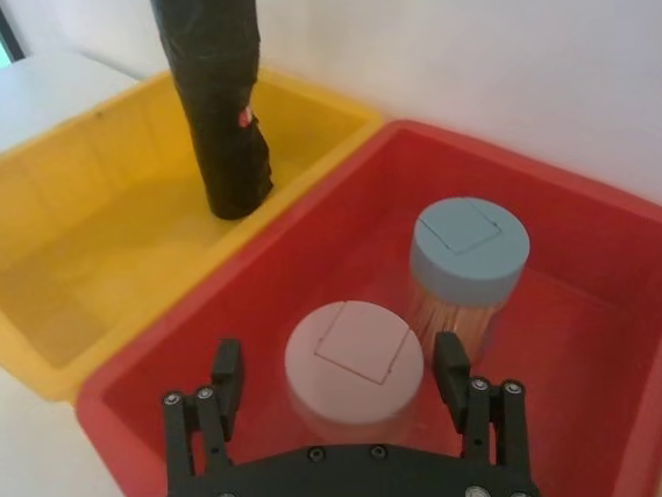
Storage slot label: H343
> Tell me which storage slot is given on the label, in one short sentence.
The storage slot is H343.
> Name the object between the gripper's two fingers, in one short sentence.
It is a container with a round pink lid.
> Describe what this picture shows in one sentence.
A robot gripper reaches over a red bin holding two lidded containers, next to a yellow bin with a black-wrapped object over it.
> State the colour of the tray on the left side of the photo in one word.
Yellow
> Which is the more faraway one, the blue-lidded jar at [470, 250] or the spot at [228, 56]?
the spot at [228, 56]
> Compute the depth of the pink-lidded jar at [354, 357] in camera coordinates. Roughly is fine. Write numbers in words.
one hundred sixty-four millimetres
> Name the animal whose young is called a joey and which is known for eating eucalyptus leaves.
The koala
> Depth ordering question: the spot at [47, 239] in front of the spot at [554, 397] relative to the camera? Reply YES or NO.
NO
